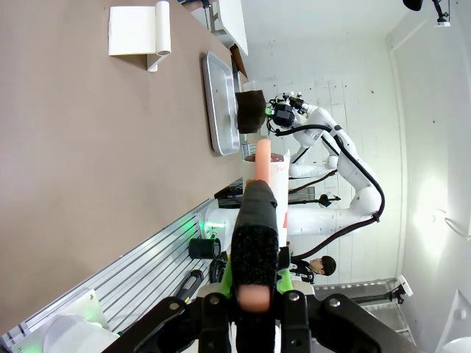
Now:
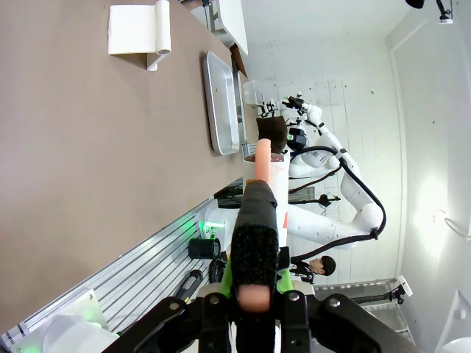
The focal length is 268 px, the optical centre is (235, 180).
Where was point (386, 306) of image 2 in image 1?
[387, 306]
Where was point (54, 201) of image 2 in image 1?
[54, 202]
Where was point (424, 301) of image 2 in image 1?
[424, 301]
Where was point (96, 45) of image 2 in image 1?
[97, 47]
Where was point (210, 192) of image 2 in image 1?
[211, 192]
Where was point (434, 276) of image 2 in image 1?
[434, 276]
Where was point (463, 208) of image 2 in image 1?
[463, 208]
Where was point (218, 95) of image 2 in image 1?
[218, 95]
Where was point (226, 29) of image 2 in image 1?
[226, 30]
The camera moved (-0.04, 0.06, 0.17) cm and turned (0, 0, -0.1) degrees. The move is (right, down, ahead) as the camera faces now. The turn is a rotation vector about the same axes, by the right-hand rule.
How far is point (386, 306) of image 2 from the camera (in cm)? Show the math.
Same point in image 1: (387, 306)
Lens distortion: too large to triangulate
Estimated depth: about 340.3 cm
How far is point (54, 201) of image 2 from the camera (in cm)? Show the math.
Same point in image 1: (54, 202)
Lens distortion: too large to triangulate
Estimated depth: about 28.1 cm
